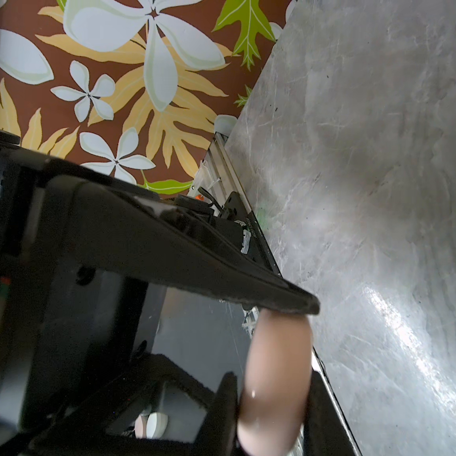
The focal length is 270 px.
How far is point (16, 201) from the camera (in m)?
0.08
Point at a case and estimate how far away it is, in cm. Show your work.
Position in the image: (276, 383)
Opposite edges: (243, 383), (308, 393)
Apparent size = √((308 - 243)² + (393 - 383)²) = 66 px
True size ≈ 2.0 cm
Distance = focal length × true size / apparent size = 270 × 2.0 / 66 = 8.2 cm
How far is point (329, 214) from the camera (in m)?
0.31
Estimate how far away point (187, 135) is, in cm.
60.3
